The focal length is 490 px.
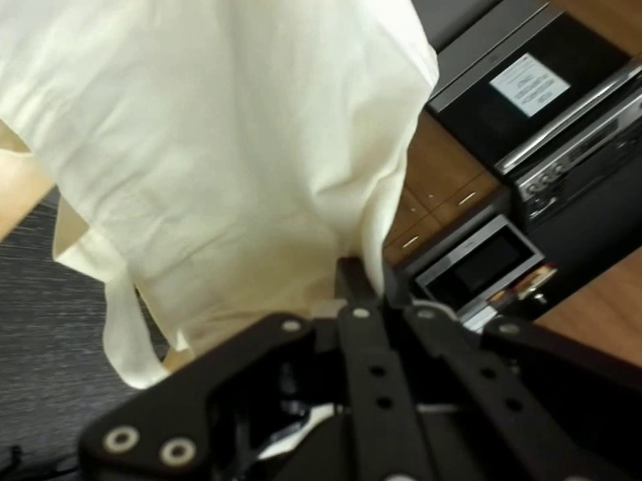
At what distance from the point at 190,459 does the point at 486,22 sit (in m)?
2.826

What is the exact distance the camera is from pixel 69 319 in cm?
230.7

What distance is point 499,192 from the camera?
2.223m

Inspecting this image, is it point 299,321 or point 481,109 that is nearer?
point 299,321

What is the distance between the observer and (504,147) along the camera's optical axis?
2.255 m

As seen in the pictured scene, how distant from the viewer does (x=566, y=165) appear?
223.1 cm

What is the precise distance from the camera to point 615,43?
2.171 metres

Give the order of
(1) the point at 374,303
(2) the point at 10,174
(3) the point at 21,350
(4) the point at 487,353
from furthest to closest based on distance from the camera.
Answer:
(3) the point at 21,350 → (2) the point at 10,174 → (1) the point at 374,303 → (4) the point at 487,353

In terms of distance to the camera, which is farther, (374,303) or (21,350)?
(21,350)

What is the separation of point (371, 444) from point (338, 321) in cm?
5.0

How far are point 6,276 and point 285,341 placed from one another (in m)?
2.144

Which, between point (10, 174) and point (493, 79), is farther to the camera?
point (493, 79)

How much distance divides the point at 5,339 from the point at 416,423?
100.12 inches

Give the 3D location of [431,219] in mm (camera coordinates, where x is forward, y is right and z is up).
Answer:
(2331, 507, 98)

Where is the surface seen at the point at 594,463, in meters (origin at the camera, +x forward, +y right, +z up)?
(0.075, 0.040, -0.033)

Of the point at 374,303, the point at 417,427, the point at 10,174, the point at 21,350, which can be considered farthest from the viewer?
the point at 21,350

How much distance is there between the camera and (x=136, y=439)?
0.264 ft

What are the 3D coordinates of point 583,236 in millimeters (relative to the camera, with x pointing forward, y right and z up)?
(2584, 1312, 21)

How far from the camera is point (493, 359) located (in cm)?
10.4

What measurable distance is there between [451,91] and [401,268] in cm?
92.6

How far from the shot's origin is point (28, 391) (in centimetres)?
256.2

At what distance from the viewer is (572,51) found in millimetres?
2254

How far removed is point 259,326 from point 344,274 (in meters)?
0.046
